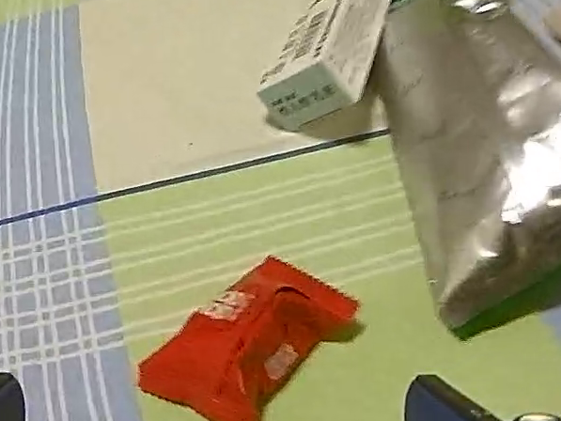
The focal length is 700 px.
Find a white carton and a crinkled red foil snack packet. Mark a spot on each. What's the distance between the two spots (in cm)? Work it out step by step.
White carton: pixel (330, 39), depth ≈ 29.8 cm
Crinkled red foil snack packet: pixel (250, 354), depth ≈ 21.6 cm
Difference in the image plane ≈ 12.6 cm
Depth difference = 29.8 - 21.6 = 8.2 cm
Distance = √(difference in the image plane² + depth difference²) = √(12.6² + 8.2²) = 15.0 cm
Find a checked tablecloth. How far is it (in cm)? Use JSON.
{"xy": [43, 143], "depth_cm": 32.7}
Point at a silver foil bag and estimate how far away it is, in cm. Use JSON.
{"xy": [504, 152], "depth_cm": 22.6}
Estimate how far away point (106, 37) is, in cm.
38.4
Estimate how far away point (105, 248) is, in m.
0.281
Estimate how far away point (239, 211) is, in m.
0.286
